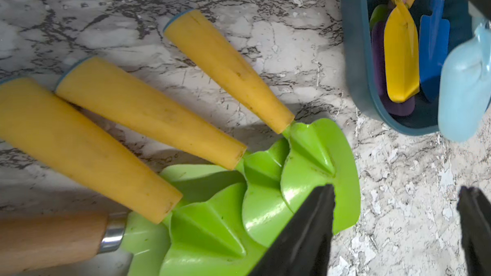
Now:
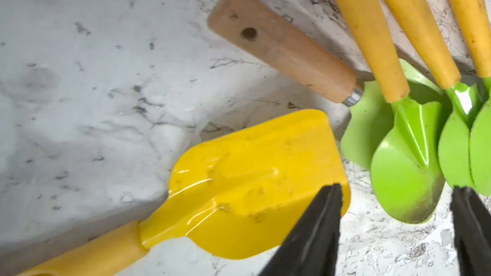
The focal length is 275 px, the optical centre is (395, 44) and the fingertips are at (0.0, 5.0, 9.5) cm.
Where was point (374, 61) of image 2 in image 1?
[115, 195]
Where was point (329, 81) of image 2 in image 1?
[55, 249]
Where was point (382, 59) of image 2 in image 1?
[123, 189]
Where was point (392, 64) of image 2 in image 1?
[139, 187]
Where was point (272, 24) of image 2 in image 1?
out of view
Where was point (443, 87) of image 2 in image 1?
[229, 168]
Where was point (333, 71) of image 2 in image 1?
[53, 237]
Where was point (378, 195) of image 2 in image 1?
out of view
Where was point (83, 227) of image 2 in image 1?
out of view
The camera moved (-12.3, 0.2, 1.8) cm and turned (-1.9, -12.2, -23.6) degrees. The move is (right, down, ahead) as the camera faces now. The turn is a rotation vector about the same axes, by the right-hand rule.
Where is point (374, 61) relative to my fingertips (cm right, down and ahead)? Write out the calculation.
In image 1: (115, 195)
Lens distortion: small
With the camera's turn undone = (115, 195) rotated by (1.9, 12.2, 23.6) degrees = (189, 68)
Disparity in x = 189 - 374 = -185 px
Pixels from centre = 189 - 395 = -206 px
Depth = (focal length * move right - pixels from centre * move ahead) / disparity = (275 * (-12.3) - (-206) * 1.8) / (-185) = (-3382.5 - (-370.8)) / (-185) = -3011.7 / (-185) = 16.3 cm
Right of the camera = (x - centre x) * depth / focal length = (374 - 395) * 16.3 / 275 = -1.2 cm
Down from the camera = (y - centre y) * depth / focal length = (61 - 44) * 16.3 / 275 = 1.0 cm
Offset = (right, down, depth) - fingertips = (-1.2, 1.0, 16.3) - (0.0, 5.0, 9.5) = (-1.2, -4.0, 6.8) cm
Between the fingers? no
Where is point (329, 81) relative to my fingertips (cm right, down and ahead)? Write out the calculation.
In image 1: (55, 249)
Lens distortion: small
With the camera's turn undone = (55, 249) rotated by (1.9, 12.2, 23.6) degrees = (140, 87)
Disparity in x = 140 - 329 = -189 px
Pixels from centre = 140 - 395 = -255 px
Depth = (focal length * move right - pixels from centre * move ahead) / disparity = (275 * (-12.3) - (-255) * 1.8) / (-189) = (-3382.5 - (-459)) / (-189) = -2923.5 / (-189) = 15.5 cm
Right of the camera ≈ -3.6 cm
Down from the camera ≈ 1.9 cm
Offset = (right, down, depth) - fingertips = (-3.6, 1.9, 15.5) - (0.0, 5.0, 9.5) = (-3.6, -3.1, 6.0) cm
Between the fingers? no
